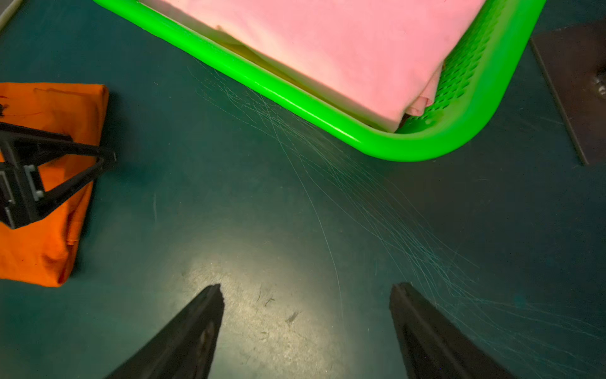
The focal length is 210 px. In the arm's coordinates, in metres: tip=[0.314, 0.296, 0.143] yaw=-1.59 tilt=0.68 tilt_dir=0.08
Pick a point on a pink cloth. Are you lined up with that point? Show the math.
Pink cloth: pixel (367, 51)
Going straight down, the gripper lands at: (316, 264)
Offset right in the picture ≈ 0.047 m
Offset up in the picture ≈ 0.176 m
Picture right, in the arm's axes = (cos(yaw), sin(yaw)) = (cos(-1.59), sin(-1.59)) = (-0.019, -1.000)
Picture up, in the arm's axes = (-sin(yaw), cos(yaw)) = (1.000, -0.019)
Move = offset right · picture right + offset up · picture up = 0.047 · (-0.019, -1.000) + 0.176 · (1.000, -0.019) = (0.175, -0.050) m
New position = tip + move = (0.314, 0.296) + (0.175, -0.050) = (0.489, 0.246) m
Length of the move = √(0.175² + (-0.050)²) = 0.182 m
Lined up (within 0.02 m)? 0.182 ≥ 0.02, so no
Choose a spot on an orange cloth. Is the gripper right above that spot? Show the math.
Orange cloth: pixel (60, 108)
Going straight down, the gripper lands at: (316, 264)
Offset right in the picture ≈ -0.284 m
Offset up in the picture ≈ 0.153 m
Picture right, in the arm's axes = (cos(yaw), sin(yaw)) = (cos(-1.59), sin(-1.59)) = (-0.019, -1.000)
Picture up, in the arm's axes = (-sin(yaw), cos(yaw)) = (1.000, -0.019)
Move = offset right · picture right + offset up · picture up = -0.284 · (-0.019, -1.000) + 0.153 · (1.000, -0.019) = (0.158, 0.281) m
New position = tip + move = (0.314, 0.296) + (0.158, 0.281) = (0.472, 0.577) m
Length of the move = √(0.158² + 0.281²) = 0.322 m
Lined up (within 0.02 m)? 0.322 ≥ 0.02, so no
